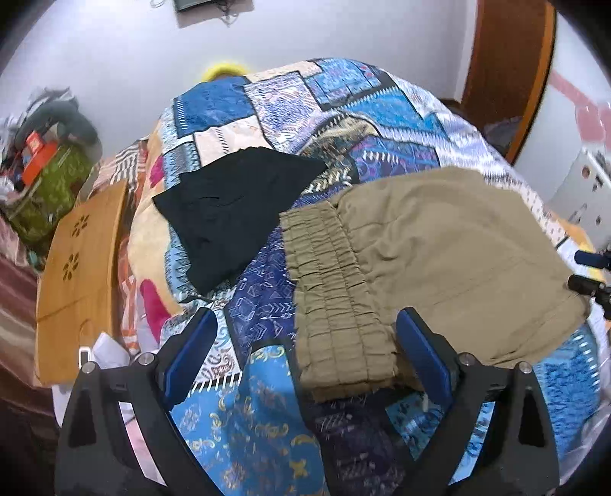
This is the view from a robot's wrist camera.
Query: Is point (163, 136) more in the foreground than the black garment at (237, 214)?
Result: No.
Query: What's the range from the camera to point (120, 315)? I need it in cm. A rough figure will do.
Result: 31
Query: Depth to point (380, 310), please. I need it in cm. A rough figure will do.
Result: 14
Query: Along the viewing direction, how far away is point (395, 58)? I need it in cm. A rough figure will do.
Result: 123
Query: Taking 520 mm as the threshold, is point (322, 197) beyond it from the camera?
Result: No.
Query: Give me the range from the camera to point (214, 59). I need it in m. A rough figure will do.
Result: 0.91
